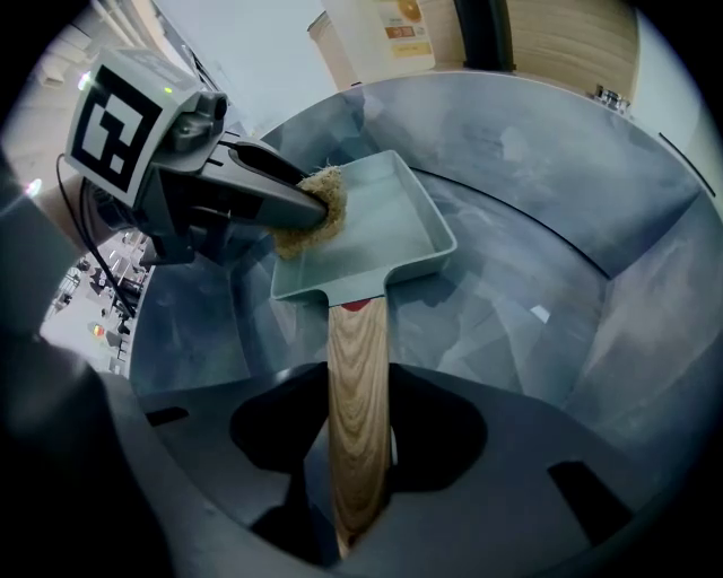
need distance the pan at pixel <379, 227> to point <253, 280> I'd say 19.2 centimetres.
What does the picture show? A gripper holds a pale green rectangular pan by its wood-look handle over a grey metal basin while another gripper scrubs it with a tan, bristly scrubber.
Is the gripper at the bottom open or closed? It is closed around a wooden-patterned handle.
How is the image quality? Slightly soft, with fisheye distortion and dark corners.
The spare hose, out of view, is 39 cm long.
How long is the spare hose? 39 cm
